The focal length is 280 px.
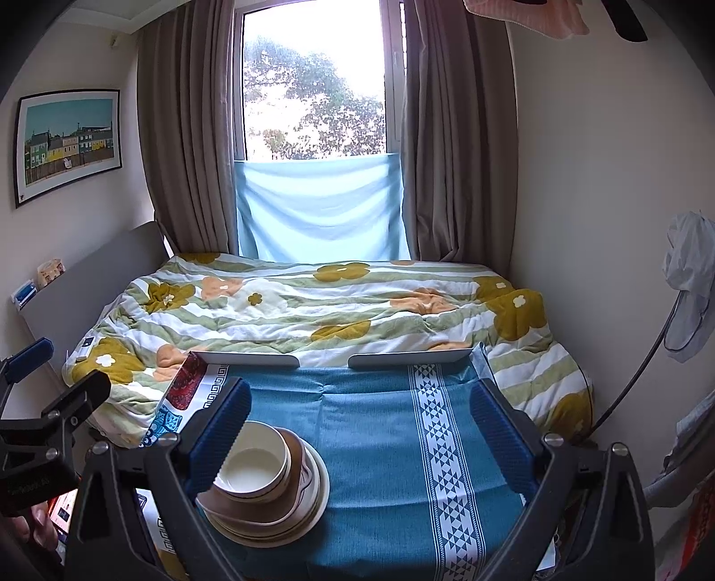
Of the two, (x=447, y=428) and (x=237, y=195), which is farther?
(x=237, y=195)

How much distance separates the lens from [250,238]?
169.3 cm

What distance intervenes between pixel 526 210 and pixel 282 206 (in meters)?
1.473

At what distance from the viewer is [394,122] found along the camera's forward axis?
1.444m

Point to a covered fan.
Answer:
(688, 286)

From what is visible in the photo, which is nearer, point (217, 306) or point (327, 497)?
point (327, 497)

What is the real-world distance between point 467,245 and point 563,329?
779 mm

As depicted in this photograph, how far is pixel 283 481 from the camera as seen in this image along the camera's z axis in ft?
0.895

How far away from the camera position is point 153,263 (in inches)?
51.37

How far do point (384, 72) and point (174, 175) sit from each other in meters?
1.513

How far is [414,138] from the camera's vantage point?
4.474 feet

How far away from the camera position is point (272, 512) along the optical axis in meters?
0.247

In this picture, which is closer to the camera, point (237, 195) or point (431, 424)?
point (431, 424)

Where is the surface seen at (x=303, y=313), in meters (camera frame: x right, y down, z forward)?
(-0.218, 0.037, 1.090)

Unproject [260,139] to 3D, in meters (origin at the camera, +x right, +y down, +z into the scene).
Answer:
(-0.636, -1.070, 1.475)

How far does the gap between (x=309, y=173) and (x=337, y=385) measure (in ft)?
4.622

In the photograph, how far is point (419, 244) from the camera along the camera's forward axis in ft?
5.296

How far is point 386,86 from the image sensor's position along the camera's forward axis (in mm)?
1332
